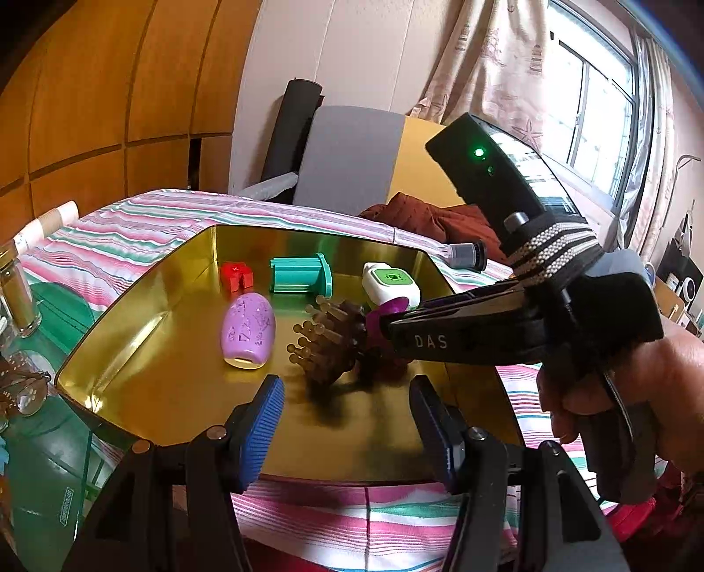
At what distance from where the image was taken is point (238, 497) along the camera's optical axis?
119mm

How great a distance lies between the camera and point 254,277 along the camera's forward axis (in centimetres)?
29.9

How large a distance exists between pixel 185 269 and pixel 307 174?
0.912 meters

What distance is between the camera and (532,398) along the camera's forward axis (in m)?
0.207

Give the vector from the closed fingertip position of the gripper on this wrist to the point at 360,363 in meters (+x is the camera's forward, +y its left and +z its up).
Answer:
(0.087, -0.012, -0.012)

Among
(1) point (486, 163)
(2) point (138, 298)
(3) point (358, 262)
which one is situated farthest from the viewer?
(3) point (358, 262)

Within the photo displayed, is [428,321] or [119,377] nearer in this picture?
[428,321]

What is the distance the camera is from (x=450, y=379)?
0.706ft

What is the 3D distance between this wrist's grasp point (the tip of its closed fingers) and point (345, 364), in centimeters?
3.7

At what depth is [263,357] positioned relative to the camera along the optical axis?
18.3 centimetres

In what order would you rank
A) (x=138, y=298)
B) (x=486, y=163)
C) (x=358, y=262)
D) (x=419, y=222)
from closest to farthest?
(x=486, y=163), (x=138, y=298), (x=358, y=262), (x=419, y=222)

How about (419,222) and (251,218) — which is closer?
(251,218)

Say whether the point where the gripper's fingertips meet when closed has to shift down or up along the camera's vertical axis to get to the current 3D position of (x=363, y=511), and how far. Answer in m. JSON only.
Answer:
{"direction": "down", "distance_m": 0.082}

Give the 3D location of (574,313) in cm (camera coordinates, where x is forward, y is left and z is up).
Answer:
(6.4, -7.4, -0.2)

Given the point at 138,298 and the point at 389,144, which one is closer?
the point at 138,298

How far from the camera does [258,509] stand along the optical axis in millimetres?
116

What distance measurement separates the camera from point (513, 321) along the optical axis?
0.076m

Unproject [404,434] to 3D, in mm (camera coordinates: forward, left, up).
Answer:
(168, -40, -88)

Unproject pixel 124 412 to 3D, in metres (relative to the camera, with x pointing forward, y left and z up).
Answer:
(0.131, 0.155, -0.074)

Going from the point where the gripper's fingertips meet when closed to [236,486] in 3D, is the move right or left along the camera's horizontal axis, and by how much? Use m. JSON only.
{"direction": "left", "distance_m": 0.031}

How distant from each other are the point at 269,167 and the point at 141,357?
1155 mm

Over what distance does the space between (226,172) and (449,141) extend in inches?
59.74

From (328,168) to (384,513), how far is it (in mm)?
1109

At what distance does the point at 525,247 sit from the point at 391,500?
14.8 centimetres

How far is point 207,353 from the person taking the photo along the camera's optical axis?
0.195 meters

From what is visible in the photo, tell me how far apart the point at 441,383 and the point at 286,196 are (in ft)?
3.471

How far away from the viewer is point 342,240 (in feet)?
1.043
